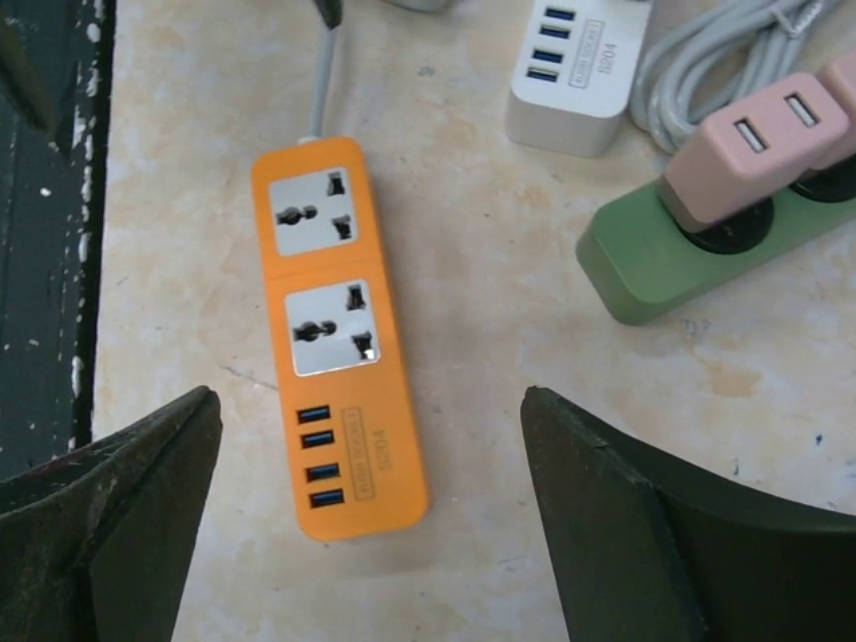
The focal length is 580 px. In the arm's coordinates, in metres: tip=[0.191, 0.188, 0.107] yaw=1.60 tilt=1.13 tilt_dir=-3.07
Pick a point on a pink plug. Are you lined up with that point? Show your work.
Pink plug: pixel (757, 143)
Going straight down, the gripper lands at: (393, 428)
Gap right in the image ≈ 0.118 m
Gap up in the image ≈ 0.083 m
Image right, in the arm's axes = (cos(yaw), sin(yaw)) = (cos(1.60), sin(1.60)) = (-0.029, 1.000)
Image up, in the arm's axes = (-sin(yaw), cos(yaw)) = (-1.000, -0.029)
Move = gap right × image right + gap up × image up = 0.118 × (-0.029, 1.000) + 0.083 × (-1.000, -0.029) = (-0.086, 0.116) m
New position = tip + move = (0.191, 0.188) + (-0.086, 0.116) = (0.105, 0.304) m
Length of the move = √((-0.086)² + 0.116²) = 0.144 m
Lined up (within 0.02 m)? 0.144 ≥ 0.02, so no
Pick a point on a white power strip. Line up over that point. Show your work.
White power strip: pixel (579, 52)
Going straight down, the gripper lands at: (393, 428)
Gap right in the image ≈ 0.080 m
Gap up in the image ≈ 0.155 m
Image right, in the arm's axes = (cos(yaw), sin(yaw)) = (cos(1.60), sin(1.60)) = (-0.029, 1.000)
Image up, in the arm's axes = (-sin(yaw), cos(yaw)) = (-1.000, -0.029)
Move = gap right × image right + gap up × image up = 0.080 × (-0.029, 1.000) + 0.155 × (-1.000, -0.029) = (-0.157, 0.076) m
New position = tip + move = (0.191, 0.188) + (-0.157, 0.076) = (0.034, 0.264) m
Length of the move = √((-0.157)² + 0.076²) = 0.174 m
Lined up before moving (within 0.02 m)? 0.174 ≥ 0.02, so no
